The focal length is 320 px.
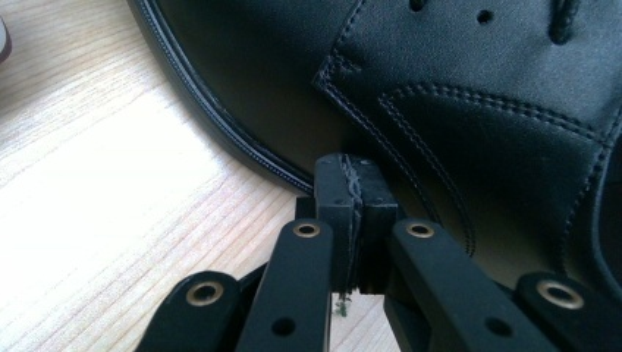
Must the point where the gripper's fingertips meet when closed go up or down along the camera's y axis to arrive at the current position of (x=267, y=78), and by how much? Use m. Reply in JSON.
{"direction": "up", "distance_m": 0.034}

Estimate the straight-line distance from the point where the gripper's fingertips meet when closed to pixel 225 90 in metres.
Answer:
0.055

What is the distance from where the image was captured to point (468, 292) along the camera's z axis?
5.4cm

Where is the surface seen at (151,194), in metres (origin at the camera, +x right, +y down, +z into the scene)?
(-0.061, 0.007, 0.121)

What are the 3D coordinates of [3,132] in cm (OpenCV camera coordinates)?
(-10.5, -1.5, 10.8)

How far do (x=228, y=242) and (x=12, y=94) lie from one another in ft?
0.304

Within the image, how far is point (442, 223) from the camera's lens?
0.091 m

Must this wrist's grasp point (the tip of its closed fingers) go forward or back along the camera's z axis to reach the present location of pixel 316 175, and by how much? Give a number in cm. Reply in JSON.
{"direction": "back", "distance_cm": 2.4}

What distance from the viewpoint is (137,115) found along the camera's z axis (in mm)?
126

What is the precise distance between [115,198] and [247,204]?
0.159ft

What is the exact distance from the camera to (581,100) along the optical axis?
0.237 ft

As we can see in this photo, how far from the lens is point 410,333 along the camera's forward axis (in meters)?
0.070

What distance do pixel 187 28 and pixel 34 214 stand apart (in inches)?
3.25

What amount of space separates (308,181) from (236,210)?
34 millimetres

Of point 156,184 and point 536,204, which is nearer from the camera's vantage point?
point 536,204

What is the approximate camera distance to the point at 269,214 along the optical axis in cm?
13.6

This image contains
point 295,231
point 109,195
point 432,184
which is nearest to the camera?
point 295,231

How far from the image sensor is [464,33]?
8.0 cm

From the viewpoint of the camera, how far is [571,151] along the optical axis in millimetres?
73

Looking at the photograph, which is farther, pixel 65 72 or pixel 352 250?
pixel 65 72

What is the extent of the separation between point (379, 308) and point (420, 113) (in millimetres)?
97

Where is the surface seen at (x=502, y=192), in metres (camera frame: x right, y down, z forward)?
(0.050, 0.004, 0.083)

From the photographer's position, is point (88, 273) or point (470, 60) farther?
point (88, 273)

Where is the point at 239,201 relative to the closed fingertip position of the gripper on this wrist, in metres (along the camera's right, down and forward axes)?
(-0.040, 0.009, 0.021)

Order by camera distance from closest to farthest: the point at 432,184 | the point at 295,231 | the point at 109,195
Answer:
the point at 295,231 → the point at 432,184 → the point at 109,195

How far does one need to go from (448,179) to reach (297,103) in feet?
0.171

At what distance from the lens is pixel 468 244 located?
0.087 meters
